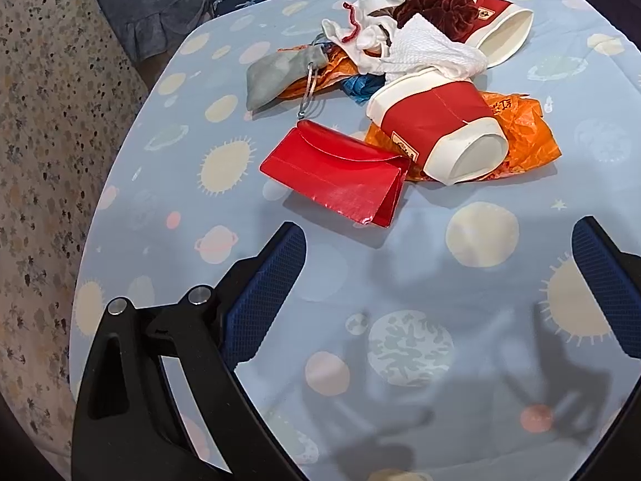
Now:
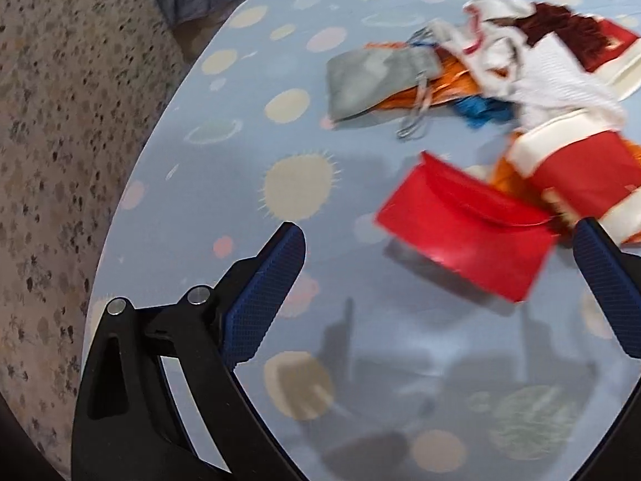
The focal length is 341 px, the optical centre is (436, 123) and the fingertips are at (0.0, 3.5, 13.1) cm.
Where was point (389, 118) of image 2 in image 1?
[294, 105]
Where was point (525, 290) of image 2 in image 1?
[387, 219]
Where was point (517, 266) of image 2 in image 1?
[372, 197]
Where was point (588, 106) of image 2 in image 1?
[435, 64]
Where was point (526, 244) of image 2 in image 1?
[374, 177]
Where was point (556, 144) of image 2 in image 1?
[399, 96]
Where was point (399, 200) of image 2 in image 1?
[278, 154]
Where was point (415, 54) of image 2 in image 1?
[310, 49]
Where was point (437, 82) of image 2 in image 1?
[325, 69]
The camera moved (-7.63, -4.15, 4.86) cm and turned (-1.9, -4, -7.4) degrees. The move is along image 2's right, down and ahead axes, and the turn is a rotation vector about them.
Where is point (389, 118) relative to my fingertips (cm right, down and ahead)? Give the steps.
In image 1: (294, 105)
Lens distortion: too large to triangulate
Depth ≈ 28.3 cm
Right of the camera = (x − centre x) × depth ÷ focal length = (389 − 436) × 28.3 ÷ 341 = -3.9 cm
Down from the camera = (y − centre y) × depth ÷ focal length = (118 − 123) × 28.3 ÷ 341 = -0.4 cm
From the fingertips = (right, down, depth) − fingertips = (-3.9, -0.4, 28.3) − (0.0, 3.5, 13.1) = (-3.9, -3.9, 15.2) cm
If I closed now, would that point be between the fingertips? no
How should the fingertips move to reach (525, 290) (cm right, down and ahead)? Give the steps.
In image 1: (387, 219)
Lens distortion: too large to triangulate
Depth ≈ 15.4 cm
Right of the camera ≈ 4.5 cm
Down from the camera ≈ 8.5 cm
From the fingertips = (right, down, depth) − fingertips = (4.5, 8.5, 15.4) − (0.0, 3.5, 13.1) = (4.5, 5.0, 2.3) cm
If I closed now, would that point be between the fingertips? no
